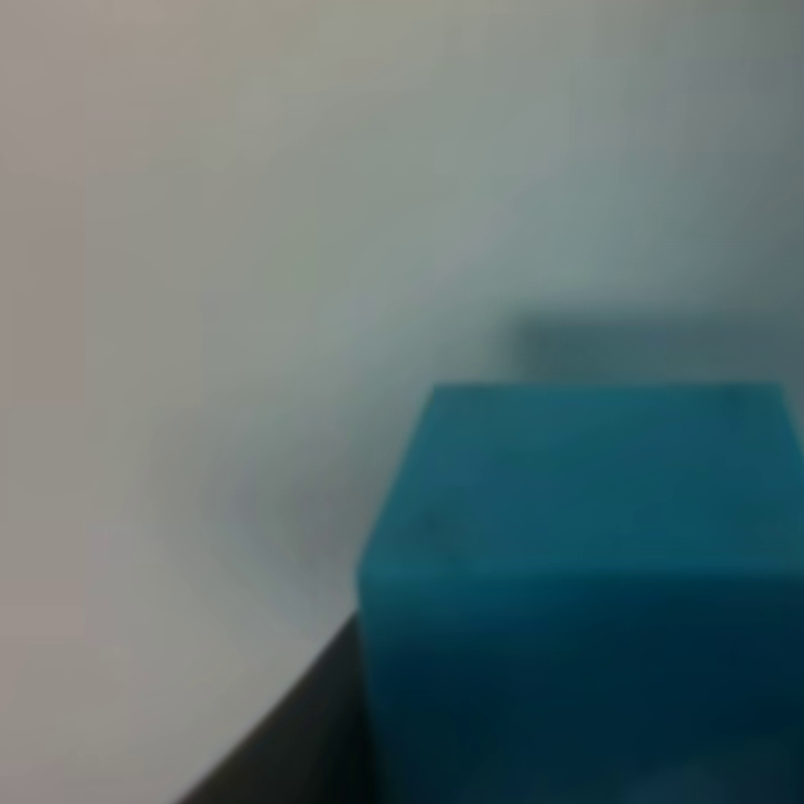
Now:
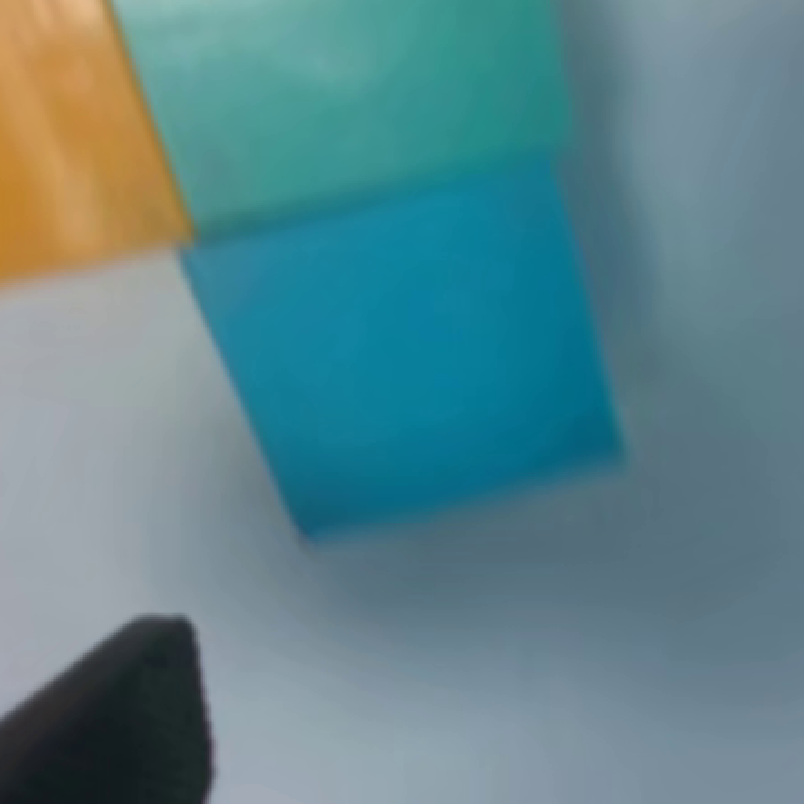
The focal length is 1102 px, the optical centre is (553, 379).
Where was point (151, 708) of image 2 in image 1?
on the gripper
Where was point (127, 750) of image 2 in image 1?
on the gripper
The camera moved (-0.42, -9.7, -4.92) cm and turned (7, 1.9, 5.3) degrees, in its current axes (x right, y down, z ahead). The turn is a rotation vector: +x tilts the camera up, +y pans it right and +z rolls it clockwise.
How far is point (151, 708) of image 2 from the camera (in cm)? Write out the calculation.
In image 1: it moves with the camera, so can't triangulate
Depth by eye ≈ 10.5 cm
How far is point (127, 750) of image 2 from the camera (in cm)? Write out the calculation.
In image 1: it moves with the camera, so can't triangulate
Depth by eye ≈ 10.1 cm
